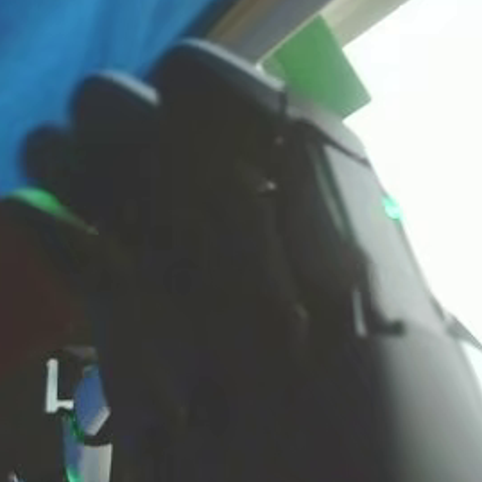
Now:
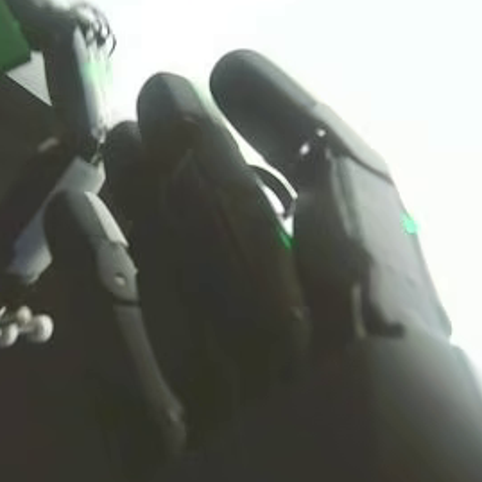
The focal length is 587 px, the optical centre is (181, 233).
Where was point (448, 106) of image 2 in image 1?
out of view
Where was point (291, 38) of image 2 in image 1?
out of view
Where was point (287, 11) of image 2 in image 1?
out of view
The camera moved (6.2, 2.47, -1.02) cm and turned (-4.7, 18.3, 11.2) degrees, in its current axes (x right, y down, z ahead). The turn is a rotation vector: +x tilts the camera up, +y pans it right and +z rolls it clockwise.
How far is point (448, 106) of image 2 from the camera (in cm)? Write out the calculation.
Same point in image 1: out of view, so can't triangulate
Depth by eye ≈ 46.3 cm
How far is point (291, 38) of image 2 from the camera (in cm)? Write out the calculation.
Same point in image 1: out of view, so can't triangulate
Depth by eye ≈ 47.8 cm
